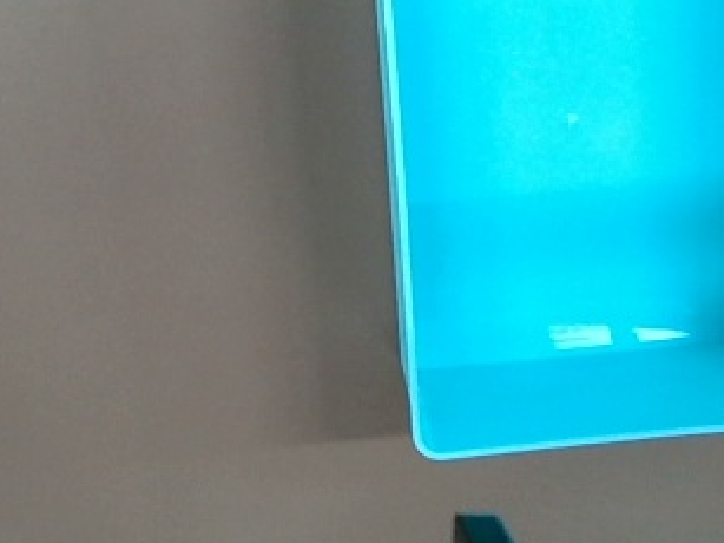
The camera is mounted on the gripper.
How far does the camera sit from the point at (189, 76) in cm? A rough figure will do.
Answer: roughly 53 centimetres
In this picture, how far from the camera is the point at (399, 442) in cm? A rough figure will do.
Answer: roughly 61 centimetres
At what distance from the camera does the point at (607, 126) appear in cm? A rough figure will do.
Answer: roughly 57 centimetres
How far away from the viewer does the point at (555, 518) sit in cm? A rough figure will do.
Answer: roughly 63 centimetres
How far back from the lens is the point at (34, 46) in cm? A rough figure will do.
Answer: roughly 52 centimetres
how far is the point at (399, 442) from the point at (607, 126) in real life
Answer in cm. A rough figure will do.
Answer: roughly 24 centimetres
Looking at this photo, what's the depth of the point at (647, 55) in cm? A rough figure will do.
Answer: roughly 56 centimetres
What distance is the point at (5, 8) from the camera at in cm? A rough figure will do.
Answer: roughly 51 centimetres
